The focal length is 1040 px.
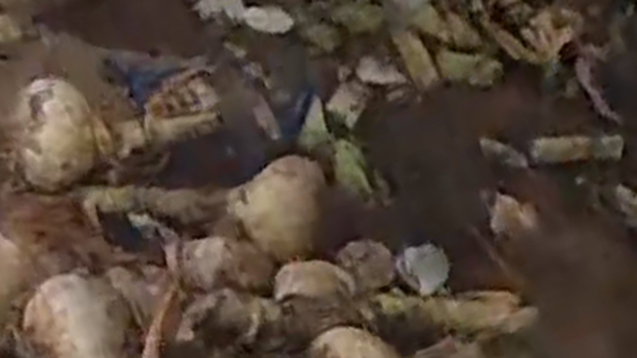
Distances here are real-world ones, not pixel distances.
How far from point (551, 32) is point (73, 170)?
1.039ft

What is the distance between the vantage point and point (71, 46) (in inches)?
24.98

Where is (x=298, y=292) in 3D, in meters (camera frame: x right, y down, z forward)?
(-0.010, 0.053, 0.488)

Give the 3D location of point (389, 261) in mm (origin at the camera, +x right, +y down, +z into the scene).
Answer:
(37, 44, 564)

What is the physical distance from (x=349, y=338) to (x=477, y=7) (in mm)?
307

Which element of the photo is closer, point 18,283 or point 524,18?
point 18,283

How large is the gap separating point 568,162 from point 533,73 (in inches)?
2.50

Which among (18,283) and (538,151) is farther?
(538,151)

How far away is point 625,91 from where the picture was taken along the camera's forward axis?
26.13 inches

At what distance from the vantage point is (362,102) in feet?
2.09

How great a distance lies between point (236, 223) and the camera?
53.5 cm

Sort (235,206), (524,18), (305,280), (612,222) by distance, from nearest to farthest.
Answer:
(305,280), (235,206), (612,222), (524,18)

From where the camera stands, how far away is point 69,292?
15.40 inches

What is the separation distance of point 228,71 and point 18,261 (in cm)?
24.1

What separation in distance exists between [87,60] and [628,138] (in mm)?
325

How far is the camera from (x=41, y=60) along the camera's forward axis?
0.61 metres

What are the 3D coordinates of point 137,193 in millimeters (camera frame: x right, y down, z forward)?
(-95, 8, 545)

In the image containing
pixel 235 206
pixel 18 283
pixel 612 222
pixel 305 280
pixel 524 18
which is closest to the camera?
pixel 18 283

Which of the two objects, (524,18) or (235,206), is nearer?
(235,206)

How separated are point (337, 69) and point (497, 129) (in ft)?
0.34

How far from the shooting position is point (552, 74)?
666mm

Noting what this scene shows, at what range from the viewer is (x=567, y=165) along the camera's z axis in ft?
2.09

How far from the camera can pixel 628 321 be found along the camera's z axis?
58.3 centimetres
